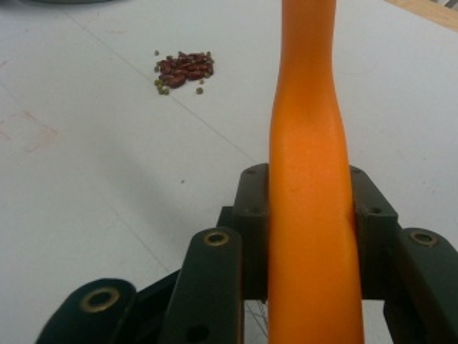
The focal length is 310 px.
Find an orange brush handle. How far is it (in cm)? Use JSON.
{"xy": [311, 178], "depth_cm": 8.8}
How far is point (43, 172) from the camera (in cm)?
21.3
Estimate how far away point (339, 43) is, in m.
0.33
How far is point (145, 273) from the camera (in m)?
0.18
